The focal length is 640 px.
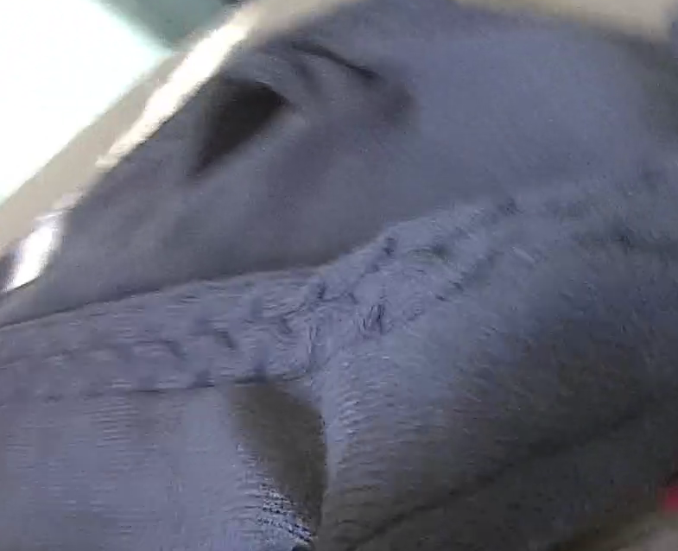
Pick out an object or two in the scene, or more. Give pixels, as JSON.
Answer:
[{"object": "purple sweater", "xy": [453, 223]}]

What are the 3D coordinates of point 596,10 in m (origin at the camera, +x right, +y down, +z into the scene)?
(0.140, -0.155, 0.318)

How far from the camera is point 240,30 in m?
0.59

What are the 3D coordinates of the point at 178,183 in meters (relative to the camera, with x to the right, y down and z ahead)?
(-0.092, -0.055, 0.361)

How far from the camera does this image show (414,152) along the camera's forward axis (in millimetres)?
284

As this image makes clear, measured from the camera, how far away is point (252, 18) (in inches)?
23.77

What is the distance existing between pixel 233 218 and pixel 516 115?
0.466 ft

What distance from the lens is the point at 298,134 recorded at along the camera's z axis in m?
0.33

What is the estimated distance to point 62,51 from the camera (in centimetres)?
80.4

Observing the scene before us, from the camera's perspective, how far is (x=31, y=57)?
79.4cm

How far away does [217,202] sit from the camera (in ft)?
1.06

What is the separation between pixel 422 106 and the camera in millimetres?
297
